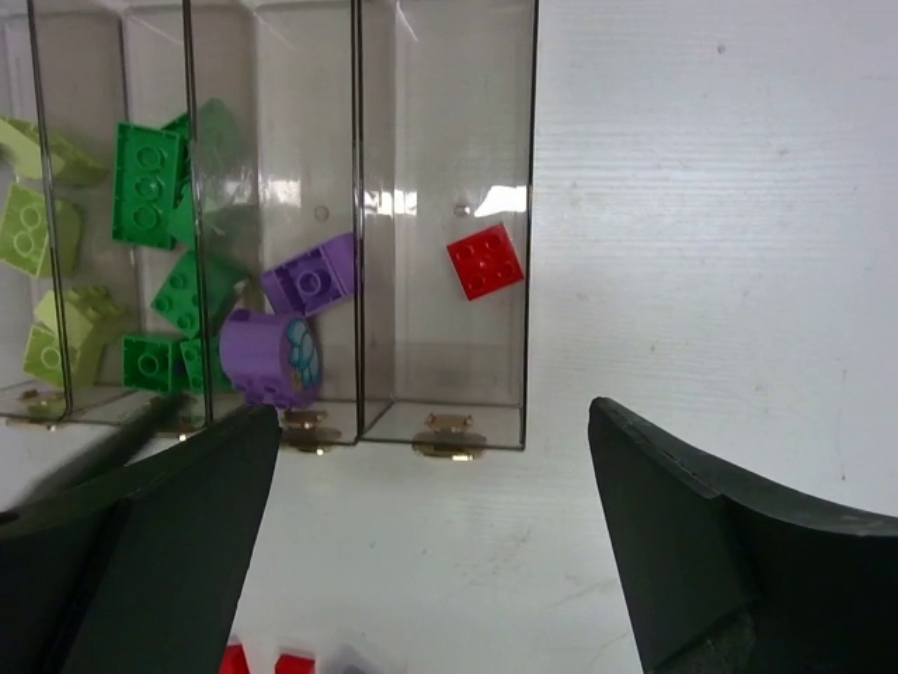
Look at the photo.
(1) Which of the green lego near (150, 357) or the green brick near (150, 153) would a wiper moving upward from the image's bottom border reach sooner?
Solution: The green lego
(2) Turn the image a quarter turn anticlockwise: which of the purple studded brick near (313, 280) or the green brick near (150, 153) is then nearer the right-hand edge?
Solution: The purple studded brick
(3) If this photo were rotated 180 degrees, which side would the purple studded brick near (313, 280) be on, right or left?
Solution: Right
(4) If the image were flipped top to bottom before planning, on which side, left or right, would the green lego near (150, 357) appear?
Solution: Left
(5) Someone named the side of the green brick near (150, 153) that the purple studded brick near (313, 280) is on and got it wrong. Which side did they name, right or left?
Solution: Left
